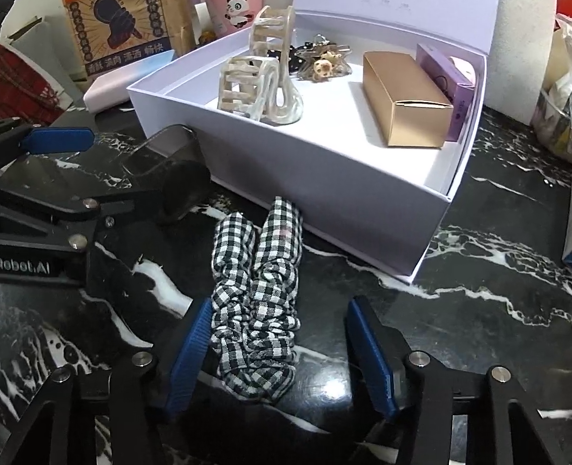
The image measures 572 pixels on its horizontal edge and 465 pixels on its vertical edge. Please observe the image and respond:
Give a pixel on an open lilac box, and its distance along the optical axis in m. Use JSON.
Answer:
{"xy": [287, 166], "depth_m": 0.133}

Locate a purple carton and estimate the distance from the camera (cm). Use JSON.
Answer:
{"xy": [449, 89], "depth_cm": 16.8}

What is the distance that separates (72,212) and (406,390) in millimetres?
131

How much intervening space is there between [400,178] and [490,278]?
0.092 metres

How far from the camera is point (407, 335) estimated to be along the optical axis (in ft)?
0.402

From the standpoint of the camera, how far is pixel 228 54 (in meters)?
0.240

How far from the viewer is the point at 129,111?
0.899ft

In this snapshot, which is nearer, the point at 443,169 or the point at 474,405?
the point at 474,405

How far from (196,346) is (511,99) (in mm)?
318

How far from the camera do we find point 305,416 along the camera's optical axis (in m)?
0.106

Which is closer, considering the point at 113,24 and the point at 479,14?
the point at 479,14

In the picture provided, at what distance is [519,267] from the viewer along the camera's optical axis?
0.438ft

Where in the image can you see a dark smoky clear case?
(173, 170)

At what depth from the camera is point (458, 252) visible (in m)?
0.145

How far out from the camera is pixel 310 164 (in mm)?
123

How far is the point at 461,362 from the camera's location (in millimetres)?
110

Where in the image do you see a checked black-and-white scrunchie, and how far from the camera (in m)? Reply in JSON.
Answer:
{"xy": [259, 299], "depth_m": 0.116}

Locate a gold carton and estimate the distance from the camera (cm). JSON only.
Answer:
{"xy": [400, 103], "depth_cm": 16.5}

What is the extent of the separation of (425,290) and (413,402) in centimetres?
8.2

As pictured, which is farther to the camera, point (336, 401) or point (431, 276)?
point (431, 276)

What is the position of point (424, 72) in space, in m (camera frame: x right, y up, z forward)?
(0.111, 0.127, 0.190)

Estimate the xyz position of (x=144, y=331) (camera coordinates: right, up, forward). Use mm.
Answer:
(-72, -51, 132)
